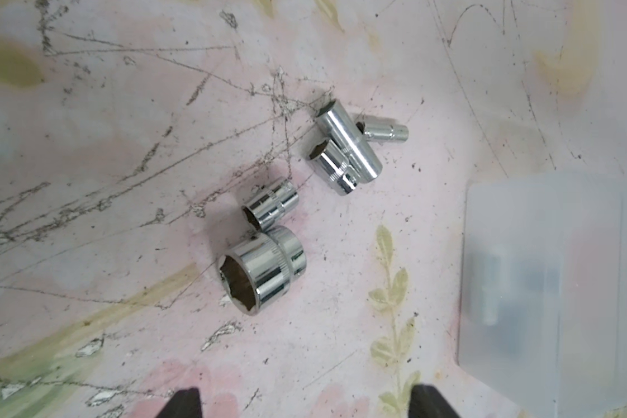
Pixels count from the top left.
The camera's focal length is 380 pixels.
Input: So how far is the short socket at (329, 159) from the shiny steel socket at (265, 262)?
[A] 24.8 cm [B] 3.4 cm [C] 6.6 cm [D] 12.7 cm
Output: [C] 6.6 cm
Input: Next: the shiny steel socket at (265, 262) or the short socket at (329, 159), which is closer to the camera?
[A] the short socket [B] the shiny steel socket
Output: [B] the shiny steel socket
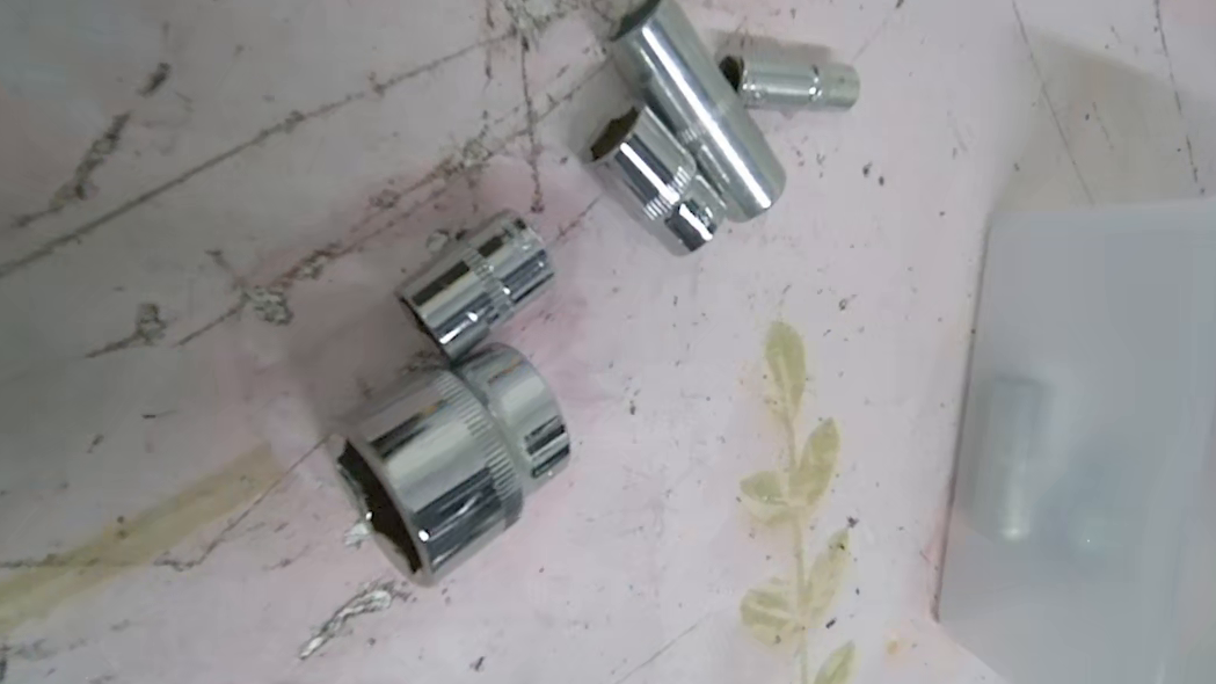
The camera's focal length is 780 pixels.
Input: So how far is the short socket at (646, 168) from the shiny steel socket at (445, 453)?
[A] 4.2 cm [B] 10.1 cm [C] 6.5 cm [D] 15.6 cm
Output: [C] 6.5 cm
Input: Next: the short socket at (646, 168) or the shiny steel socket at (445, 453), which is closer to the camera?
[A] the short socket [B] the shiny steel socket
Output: [B] the shiny steel socket
